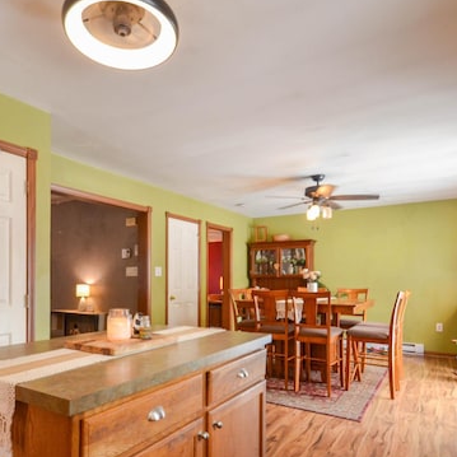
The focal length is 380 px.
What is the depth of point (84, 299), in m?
5.375
